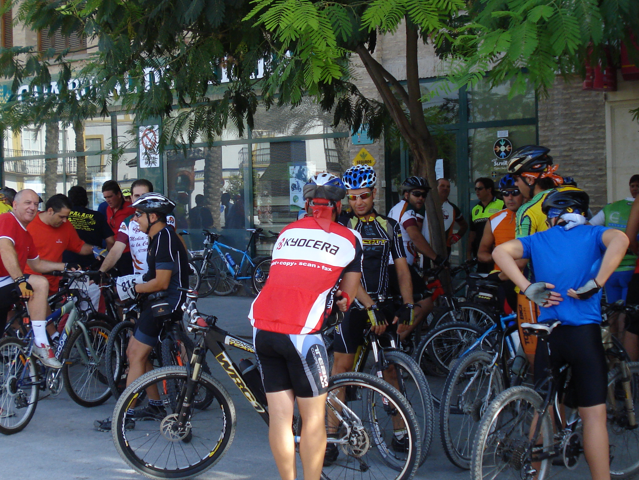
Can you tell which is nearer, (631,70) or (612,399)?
(612,399)

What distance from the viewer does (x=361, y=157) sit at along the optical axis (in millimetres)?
14674

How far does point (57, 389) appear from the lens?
702cm

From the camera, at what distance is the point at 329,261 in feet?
14.8

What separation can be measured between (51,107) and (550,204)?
5342mm

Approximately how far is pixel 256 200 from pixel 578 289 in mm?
12589

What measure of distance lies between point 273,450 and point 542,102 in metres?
8.02

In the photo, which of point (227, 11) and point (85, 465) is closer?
point (85, 465)

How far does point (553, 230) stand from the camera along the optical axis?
15.1 ft

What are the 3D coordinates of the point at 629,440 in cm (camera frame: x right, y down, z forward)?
(187, 121, 531)

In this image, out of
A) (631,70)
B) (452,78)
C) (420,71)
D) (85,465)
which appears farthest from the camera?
(420,71)

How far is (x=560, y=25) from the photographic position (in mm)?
4584

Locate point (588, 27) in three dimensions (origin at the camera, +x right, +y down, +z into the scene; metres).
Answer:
(1.42, -1.13, 4.59)

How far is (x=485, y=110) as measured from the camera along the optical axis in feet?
44.6

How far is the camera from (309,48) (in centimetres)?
551

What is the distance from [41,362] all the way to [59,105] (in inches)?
112

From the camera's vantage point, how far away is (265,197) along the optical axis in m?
16.7

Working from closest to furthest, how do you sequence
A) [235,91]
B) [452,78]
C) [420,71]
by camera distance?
[452,78] → [235,91] → [420,71]

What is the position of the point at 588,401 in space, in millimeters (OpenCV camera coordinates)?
(1397, 839, 4552)

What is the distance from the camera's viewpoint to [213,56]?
7438mm

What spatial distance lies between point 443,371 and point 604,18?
3.91m

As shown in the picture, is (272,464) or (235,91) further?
(235,91)

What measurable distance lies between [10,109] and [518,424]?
234 inches
